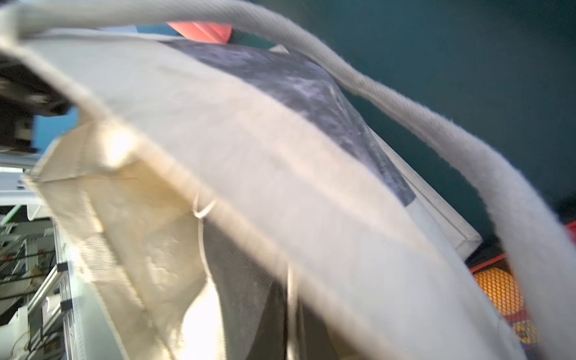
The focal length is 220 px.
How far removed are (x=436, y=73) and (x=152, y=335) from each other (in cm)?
45.7

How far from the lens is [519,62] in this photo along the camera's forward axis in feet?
0.802

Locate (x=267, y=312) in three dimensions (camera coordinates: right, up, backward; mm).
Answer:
(-8, -44, -78)

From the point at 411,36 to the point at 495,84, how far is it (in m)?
0.116

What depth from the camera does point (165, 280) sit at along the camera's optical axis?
0.264 meters

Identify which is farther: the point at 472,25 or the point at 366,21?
the point at 366,21

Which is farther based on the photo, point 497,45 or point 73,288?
point 73,288

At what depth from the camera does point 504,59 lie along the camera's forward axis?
0.822 ft

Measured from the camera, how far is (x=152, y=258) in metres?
0.257

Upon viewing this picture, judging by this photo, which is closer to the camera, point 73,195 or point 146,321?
point 73,195

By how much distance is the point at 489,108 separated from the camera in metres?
0.253

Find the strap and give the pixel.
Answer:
(406, 105)

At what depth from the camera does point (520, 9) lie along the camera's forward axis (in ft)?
0.811

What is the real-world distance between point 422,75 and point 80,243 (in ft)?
1.427

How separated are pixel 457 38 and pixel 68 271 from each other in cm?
116.0

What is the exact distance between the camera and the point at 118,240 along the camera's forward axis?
0.770 ft

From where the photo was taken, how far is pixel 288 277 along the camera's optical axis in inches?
3.64

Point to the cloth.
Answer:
[239, 153]

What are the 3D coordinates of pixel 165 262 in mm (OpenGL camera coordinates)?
(-152, -95, -264)
